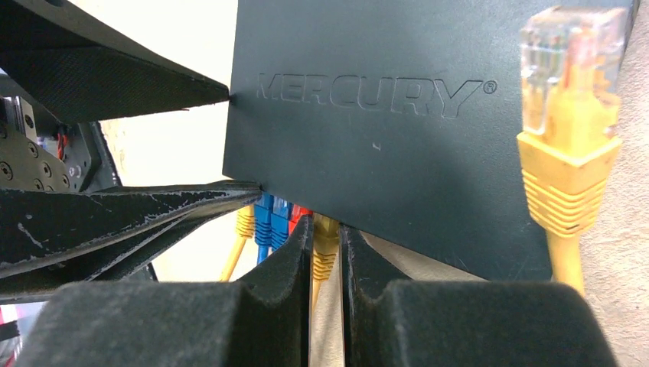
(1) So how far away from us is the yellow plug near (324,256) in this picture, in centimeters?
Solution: about 15cm
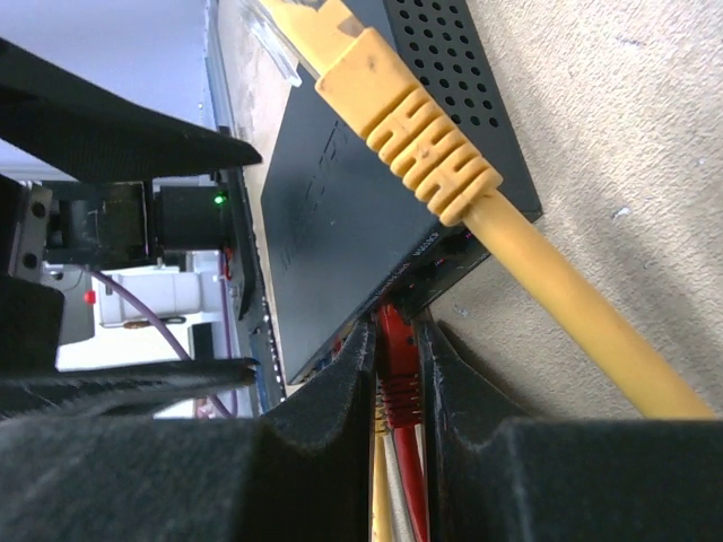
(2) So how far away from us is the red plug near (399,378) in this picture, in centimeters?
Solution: about 13cm
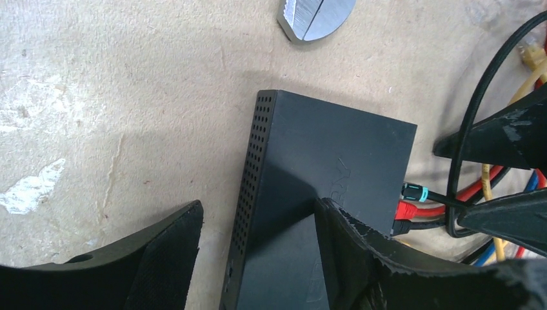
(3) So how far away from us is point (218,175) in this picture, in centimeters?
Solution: about 15cm
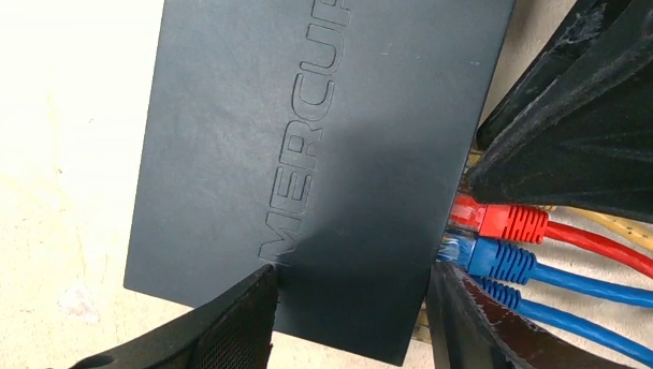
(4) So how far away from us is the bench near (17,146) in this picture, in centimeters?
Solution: about 19cm
